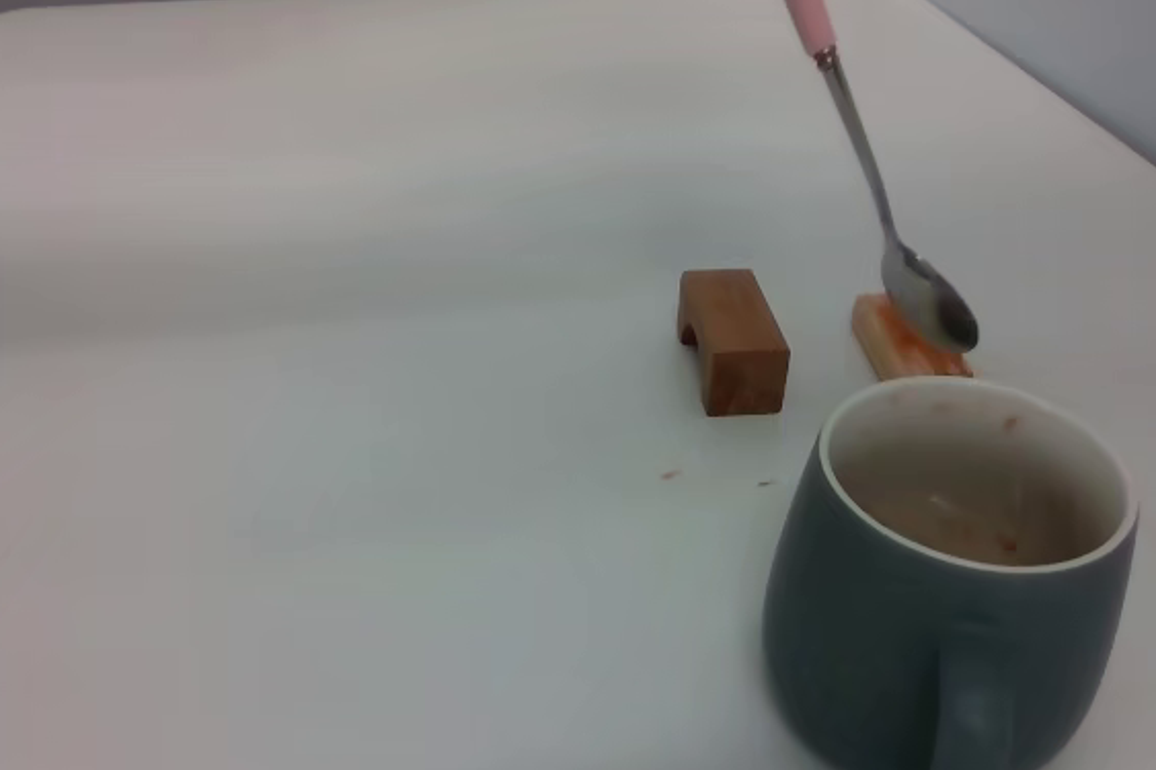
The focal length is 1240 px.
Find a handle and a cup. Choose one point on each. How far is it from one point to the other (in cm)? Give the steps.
Handle: at (957, 762), depth ≈ 28.4 cm
Cup: at (935, 670), depth ≈ 30.2 cm
Difference across the image ≈ 1.8 cm
Depth difference = 30.2 − 28.4 = 1.8 cm
Total distance = √(difference across the image² + depth difference²) = √(1.8² + 1.8²) = 2.5 cm
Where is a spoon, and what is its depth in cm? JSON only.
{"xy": [939, 315], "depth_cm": 46.9}
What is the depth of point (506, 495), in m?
0.43
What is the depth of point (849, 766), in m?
0.34
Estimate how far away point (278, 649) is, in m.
0.37
